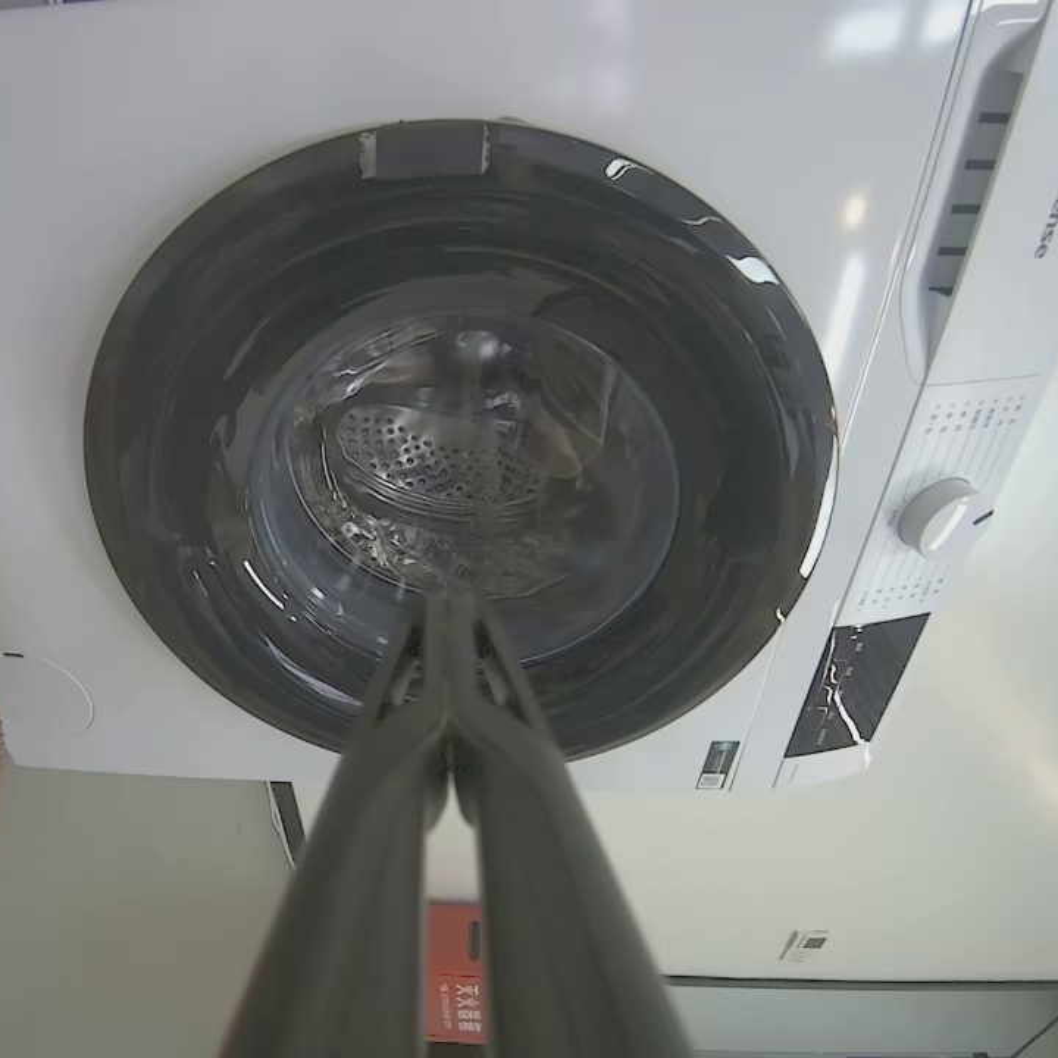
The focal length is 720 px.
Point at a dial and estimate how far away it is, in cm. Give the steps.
Position in the image: (939, 516)
Edge pixels: (915, 550), (970, 482)
Size in pixels = √((970 - 915)² + (550 - 482)²) = 87 px
Actual size ≈ 5.6 cm
Depth = focal length · actual size / size in pixels = 720 · 5.6 / 87 = 46.3 cm
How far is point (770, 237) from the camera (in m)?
0.395
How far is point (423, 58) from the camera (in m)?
0.356
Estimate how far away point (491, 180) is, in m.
0.369
